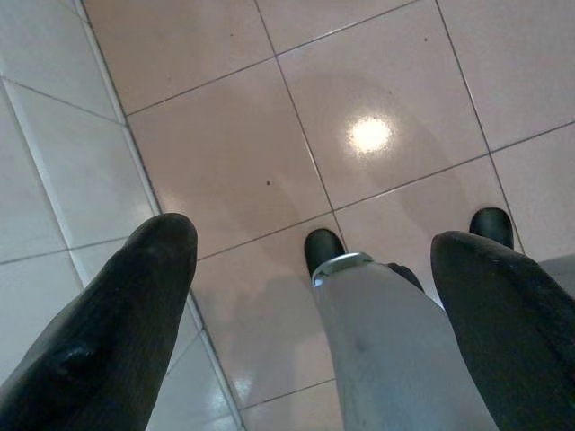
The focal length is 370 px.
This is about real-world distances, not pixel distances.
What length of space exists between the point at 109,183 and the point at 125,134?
0.124 m

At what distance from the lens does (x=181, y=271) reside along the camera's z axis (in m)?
0.084

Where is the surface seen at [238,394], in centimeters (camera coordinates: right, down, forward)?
(-9.6, 33.2, 67.1)

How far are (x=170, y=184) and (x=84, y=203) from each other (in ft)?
0.641

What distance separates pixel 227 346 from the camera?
2.186ft

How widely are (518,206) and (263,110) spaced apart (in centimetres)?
46.7

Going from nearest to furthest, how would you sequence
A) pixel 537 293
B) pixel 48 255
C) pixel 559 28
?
pixel 537 293
pixel 48 255
pixel 559 28

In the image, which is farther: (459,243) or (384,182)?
(384,182)

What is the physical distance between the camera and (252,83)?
63.6 centimetres

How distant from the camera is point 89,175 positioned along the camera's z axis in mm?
502

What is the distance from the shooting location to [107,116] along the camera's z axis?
59.1 cm

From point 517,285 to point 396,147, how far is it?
22.96 inches

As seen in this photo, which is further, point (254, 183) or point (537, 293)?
point (254, 183)

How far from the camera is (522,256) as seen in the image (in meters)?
0.073

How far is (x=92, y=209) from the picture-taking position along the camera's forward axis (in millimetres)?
490

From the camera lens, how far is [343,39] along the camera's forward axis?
0.625m

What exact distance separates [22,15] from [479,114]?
2.216 feet

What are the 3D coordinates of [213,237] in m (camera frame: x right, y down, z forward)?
(-0.137, 0.041, 0.647)

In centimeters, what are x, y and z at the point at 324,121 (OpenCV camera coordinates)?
(5.8, -16.0, 63.1)

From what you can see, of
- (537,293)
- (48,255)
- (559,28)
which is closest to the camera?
(537,293)

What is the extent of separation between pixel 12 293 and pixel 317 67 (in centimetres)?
53.4

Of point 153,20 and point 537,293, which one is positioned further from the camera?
point 153,20

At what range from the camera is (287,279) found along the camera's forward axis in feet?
2.152
